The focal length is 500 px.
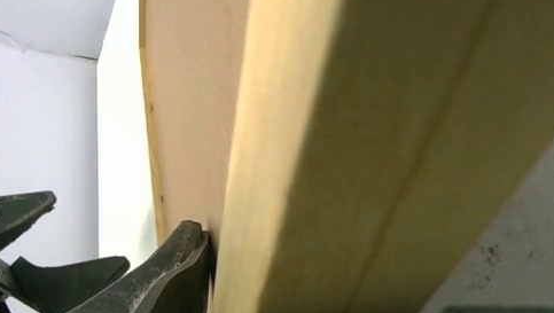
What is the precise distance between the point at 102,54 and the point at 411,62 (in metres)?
0.896

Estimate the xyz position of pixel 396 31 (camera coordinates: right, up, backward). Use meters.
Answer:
(0.009, 0.010, -0.039)

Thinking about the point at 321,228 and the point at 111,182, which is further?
the point at 111,182

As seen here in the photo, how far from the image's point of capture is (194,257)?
0.108m

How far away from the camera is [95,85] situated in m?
0.883

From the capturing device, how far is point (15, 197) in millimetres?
322

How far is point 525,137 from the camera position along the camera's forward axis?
0.147 ft

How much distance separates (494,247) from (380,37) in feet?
0.371

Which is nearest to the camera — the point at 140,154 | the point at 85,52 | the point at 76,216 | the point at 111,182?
the point at 140,154

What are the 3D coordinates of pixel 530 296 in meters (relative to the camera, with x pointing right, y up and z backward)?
(0.063, -0.035, -0.124)

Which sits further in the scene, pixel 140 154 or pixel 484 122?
pixel 140 154

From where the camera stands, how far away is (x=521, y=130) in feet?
0.146

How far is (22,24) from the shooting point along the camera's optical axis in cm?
82.8

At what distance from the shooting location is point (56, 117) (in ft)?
2.681

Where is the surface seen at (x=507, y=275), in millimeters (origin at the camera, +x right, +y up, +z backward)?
(60, -31, -131)

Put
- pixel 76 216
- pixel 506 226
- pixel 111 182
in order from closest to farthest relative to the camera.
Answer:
pixel 506 226
pixel 111 182
pixel 76 216

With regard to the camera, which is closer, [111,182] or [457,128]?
[457,128]

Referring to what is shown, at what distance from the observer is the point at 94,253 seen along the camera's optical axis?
732mm

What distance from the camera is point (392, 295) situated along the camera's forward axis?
0.058m

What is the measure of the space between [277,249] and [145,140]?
482mm

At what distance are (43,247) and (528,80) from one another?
2.510 ft

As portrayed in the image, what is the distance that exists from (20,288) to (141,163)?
0.581 ft
